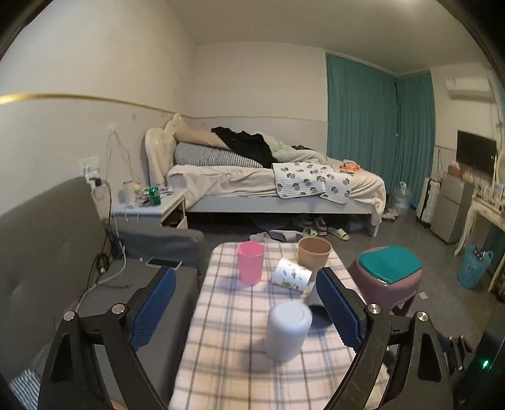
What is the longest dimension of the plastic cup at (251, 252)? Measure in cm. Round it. 11 centimetres.
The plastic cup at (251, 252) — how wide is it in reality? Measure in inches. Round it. 2 inches.
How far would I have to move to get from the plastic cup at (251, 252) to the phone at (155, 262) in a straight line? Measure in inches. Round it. 23 inches.
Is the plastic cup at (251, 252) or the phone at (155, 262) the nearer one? The plastic cup.
